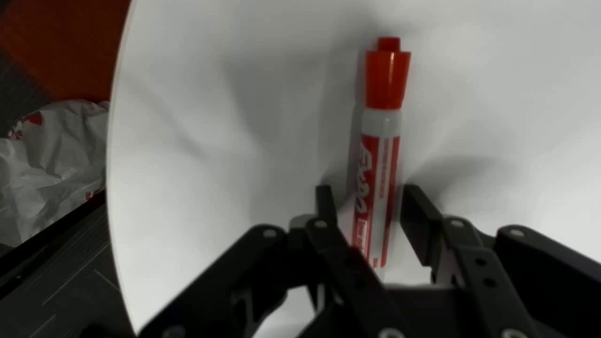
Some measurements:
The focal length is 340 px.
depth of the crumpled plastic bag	709 mm
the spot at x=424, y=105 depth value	152 mm
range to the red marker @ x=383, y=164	148 mm
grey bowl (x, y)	not visible
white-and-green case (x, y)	white-and-green case not visible
